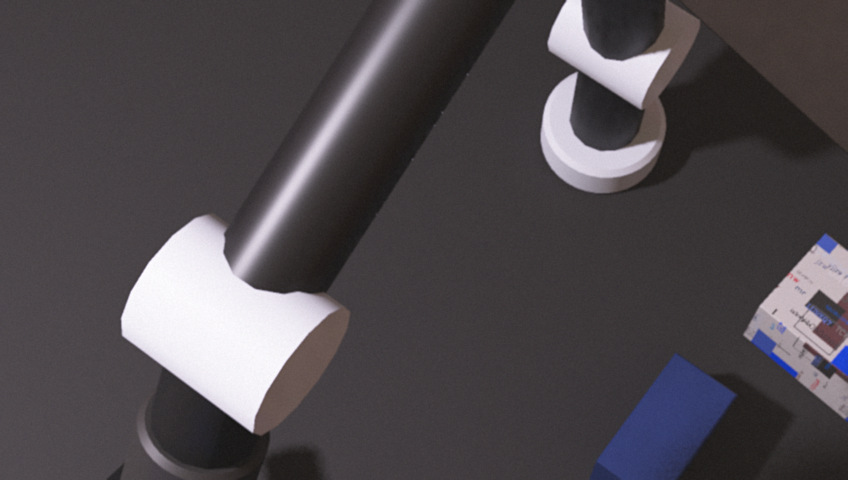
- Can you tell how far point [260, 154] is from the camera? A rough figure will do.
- about 1140 mm
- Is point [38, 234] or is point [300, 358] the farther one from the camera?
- point [38, 234]
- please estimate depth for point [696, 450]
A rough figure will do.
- about 999 mm
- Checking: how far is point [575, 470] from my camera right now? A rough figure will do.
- about 1053 mm
